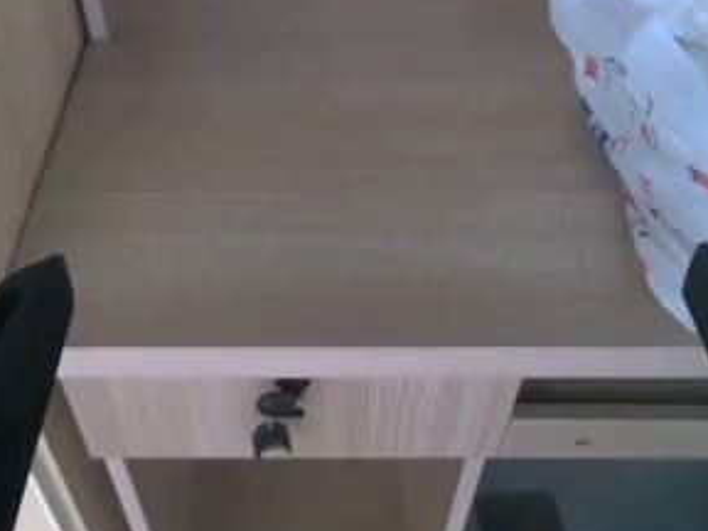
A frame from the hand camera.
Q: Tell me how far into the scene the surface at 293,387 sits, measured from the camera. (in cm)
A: 48.4 cm
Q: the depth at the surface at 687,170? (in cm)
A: 44.8 cm
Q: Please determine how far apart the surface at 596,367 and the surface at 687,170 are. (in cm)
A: 12.0 cm
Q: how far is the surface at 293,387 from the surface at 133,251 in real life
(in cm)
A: 13.2 cm
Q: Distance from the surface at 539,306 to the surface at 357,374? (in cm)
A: 11.7 cm
